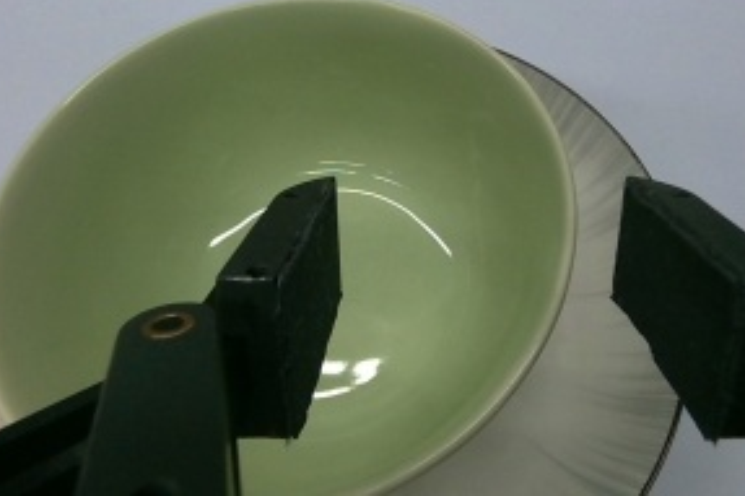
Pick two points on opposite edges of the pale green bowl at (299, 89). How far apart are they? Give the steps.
Physical span ~ 11.6 cm
Edge pixels: (23, 154), (553, 321)
Span in the image = sqrt((553 - 23)**2 + (321 - 154)**2) = 556 px
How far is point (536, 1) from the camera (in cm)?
25.2
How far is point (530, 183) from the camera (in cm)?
13.0
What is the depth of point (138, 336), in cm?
6.2
